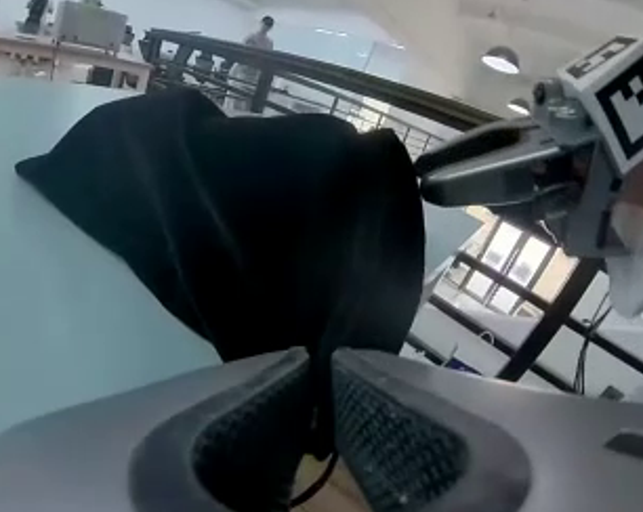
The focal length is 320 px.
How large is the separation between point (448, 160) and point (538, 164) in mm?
78

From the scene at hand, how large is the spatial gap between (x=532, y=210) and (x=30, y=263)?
35.6 centimetres

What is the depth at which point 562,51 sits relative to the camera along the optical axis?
13.110 ft

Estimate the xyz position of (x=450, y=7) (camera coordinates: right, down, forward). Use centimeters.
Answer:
(234.6, -429.6, 428.3)

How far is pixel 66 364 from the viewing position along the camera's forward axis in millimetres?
120

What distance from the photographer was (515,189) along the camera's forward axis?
8.02 inches

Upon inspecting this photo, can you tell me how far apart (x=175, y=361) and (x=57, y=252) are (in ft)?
0.361

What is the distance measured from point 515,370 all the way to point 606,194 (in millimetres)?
885

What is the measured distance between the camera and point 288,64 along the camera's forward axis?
115.4 cm

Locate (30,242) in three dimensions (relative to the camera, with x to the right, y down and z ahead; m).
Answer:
(-0.189, -0.001, 0.164)

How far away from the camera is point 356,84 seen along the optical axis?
3.255 feet

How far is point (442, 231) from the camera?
528 millimetres

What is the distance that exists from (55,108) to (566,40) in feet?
20.935

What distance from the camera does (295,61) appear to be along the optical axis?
3.712 feet

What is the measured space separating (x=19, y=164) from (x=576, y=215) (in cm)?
46.6

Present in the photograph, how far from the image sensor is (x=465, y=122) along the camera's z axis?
0.805m

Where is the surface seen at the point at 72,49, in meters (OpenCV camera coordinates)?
(-1.422, -1.109, 1.251)

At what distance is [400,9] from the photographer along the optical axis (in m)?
3.595
